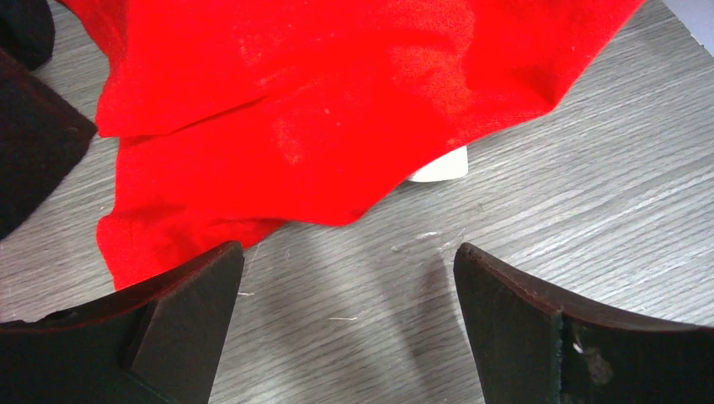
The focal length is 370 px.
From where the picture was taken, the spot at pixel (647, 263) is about 16.9 cm away.
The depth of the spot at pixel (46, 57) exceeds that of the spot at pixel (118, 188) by 3.1 cm.
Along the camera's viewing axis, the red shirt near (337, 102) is 18.3 cm out.
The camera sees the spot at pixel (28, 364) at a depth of 5.3 cm.
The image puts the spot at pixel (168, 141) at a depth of 18.7 cm.
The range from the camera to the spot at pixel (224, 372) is 16.1 cm.
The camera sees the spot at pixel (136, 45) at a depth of 17.7 cm.
